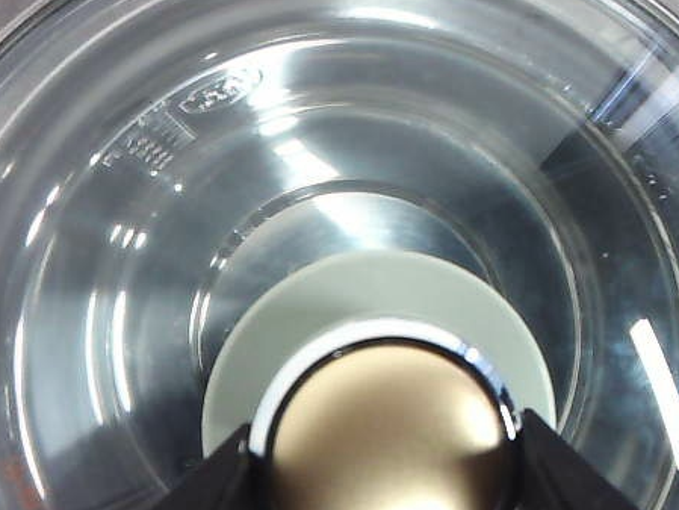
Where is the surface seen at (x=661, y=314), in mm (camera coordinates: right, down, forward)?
(110, 20, 227)

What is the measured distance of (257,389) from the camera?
140 mm

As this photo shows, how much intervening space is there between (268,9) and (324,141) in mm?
87

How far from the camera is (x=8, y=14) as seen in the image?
336 mm

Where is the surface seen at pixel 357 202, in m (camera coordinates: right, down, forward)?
(0.008, -0.023, 0.302)

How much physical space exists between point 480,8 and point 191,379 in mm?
184

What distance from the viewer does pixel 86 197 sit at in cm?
21.7

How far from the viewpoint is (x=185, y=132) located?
23.6cm

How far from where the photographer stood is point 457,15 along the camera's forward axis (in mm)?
194

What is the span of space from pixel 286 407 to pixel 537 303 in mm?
200

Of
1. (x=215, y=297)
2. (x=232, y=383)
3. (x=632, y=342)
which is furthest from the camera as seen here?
(x=215, y=297)

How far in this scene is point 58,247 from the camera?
214 mm

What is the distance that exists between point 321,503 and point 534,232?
0.197 m

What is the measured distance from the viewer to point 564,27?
0.182 meters

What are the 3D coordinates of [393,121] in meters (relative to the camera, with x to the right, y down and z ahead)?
(0.022, -0.053, 0.271)

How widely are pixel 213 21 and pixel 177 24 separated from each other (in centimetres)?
1.0

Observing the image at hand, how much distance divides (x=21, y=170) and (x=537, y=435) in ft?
0.488

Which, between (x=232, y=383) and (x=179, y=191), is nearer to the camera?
(x=232, y=383)

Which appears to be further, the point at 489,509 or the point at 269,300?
the point at 269,300

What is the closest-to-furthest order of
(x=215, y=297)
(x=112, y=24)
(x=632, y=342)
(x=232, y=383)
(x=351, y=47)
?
(x=232, y=383) < (x=112, y=24) < (x=351, y=47) < (x=632, y=342) < (x=215, y=297)

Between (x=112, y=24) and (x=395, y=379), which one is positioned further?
(x=112, y=24)

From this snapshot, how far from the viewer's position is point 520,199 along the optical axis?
0.277 m

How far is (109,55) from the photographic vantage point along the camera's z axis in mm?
185
